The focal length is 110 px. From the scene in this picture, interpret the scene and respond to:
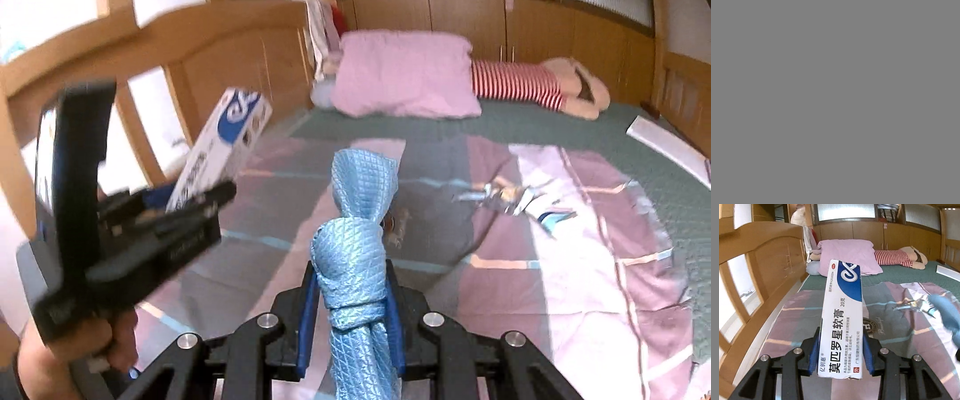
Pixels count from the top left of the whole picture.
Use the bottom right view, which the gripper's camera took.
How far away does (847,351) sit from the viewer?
0.096m

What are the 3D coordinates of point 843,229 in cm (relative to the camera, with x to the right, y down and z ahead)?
(4.6, -86.3, 114.8)

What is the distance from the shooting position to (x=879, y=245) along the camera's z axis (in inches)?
48.17

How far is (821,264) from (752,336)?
672 millimetres

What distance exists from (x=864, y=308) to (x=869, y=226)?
3.774 feet

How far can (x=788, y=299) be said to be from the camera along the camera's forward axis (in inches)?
23.98

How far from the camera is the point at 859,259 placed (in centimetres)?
83.6

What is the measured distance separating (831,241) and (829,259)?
10.12 inches

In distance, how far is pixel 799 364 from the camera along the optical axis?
6.6cm

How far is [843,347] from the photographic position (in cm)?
9.7

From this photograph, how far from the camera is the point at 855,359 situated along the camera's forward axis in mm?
94

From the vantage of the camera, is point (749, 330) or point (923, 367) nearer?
point (923, 367)

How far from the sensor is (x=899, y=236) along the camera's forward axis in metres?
1.130

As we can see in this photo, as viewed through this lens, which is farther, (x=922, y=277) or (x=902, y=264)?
(x=902, y=264)

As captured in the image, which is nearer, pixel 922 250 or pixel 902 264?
pixel 902 264

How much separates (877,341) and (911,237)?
164.1 cm

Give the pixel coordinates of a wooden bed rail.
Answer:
[743,275]

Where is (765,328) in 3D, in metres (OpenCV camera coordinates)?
(-0.315, 0.113, 0.401)
